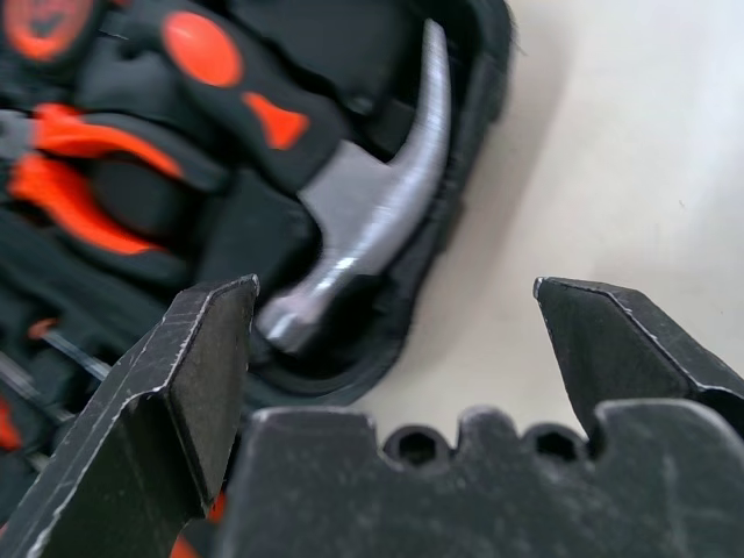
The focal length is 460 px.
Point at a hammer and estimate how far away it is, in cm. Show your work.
Location: (366, 209)
Edge pixels: (265, 336), (450, 85)
Span in the image = √((450 − 265)² + (336 − 85)²) = 312 px
Actual span ≈ 8.7 cm
Depth = focal length × actual span / span in the image = 460 × 8.7 / 312 = 12.8 cm
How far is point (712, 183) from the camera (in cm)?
11.5
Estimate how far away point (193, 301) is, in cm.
7.6
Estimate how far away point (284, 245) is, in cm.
14.1
